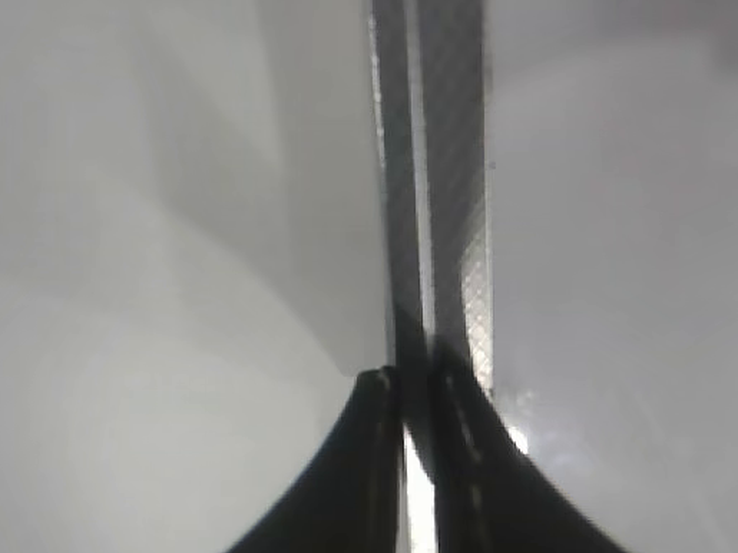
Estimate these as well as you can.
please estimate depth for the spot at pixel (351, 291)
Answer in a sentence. Seen from the camera, the spot at pixel (351, 291) lies at a depth of 11.8 cm.
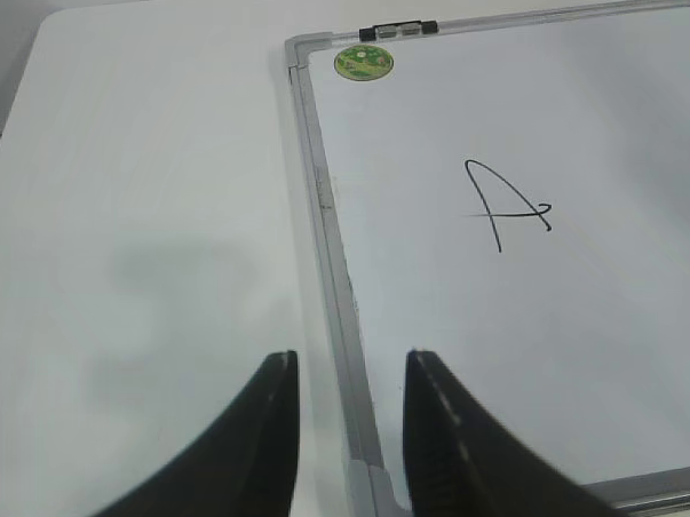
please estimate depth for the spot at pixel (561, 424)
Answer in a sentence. Seen from the camera, the spot at pixel (561, 424) lies at a depth of 31.3 cm.
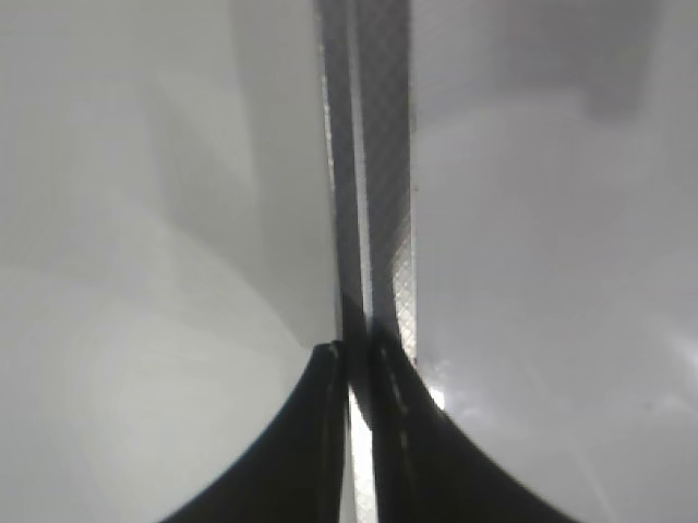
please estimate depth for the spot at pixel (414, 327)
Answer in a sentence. Seen from the camera, the spot at pixel (414, 327) lies at a depth of 11.8 cm.
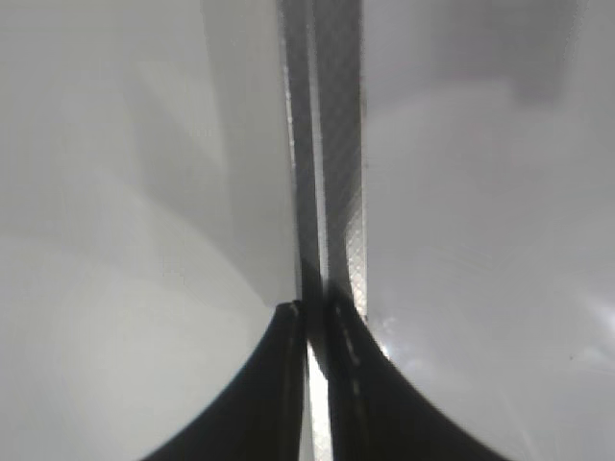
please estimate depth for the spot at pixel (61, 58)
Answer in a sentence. Seen from the camera, the spot at pixel (61, 58) lies at a depth of 9.9 cm.
